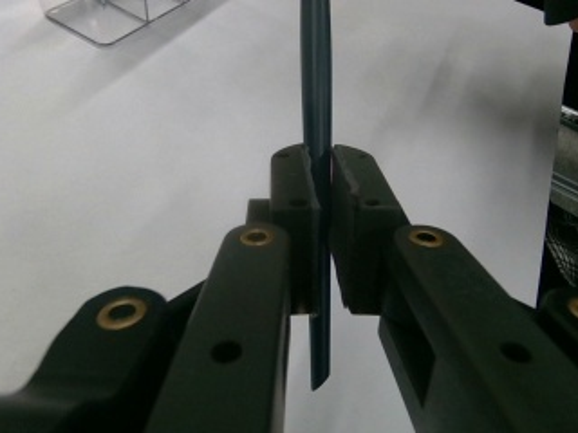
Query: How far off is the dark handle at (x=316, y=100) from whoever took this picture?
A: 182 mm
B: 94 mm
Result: B
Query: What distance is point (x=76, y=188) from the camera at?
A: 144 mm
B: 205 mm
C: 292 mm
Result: B
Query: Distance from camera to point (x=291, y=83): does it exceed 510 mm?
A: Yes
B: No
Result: B
